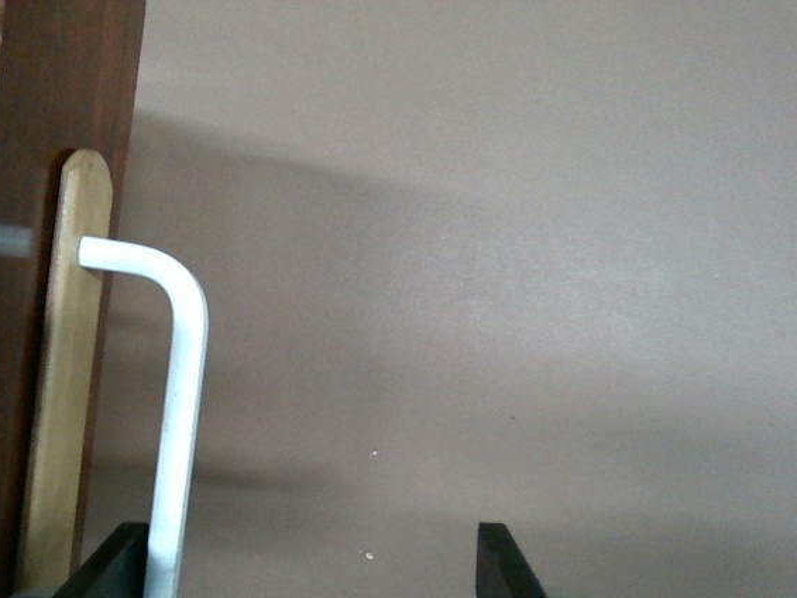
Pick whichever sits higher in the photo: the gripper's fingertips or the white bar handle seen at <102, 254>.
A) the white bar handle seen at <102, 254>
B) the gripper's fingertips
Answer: A) the white bar handle seen at <102, 254>
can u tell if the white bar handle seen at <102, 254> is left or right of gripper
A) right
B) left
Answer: B) left
